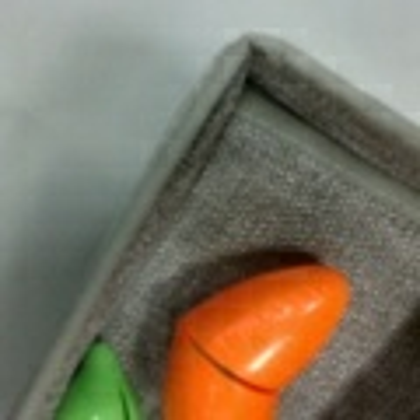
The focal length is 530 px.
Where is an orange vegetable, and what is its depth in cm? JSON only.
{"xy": [257, 341], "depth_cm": 14.6}
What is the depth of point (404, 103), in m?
0.27
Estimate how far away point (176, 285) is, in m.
0.17
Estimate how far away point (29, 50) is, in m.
0.23
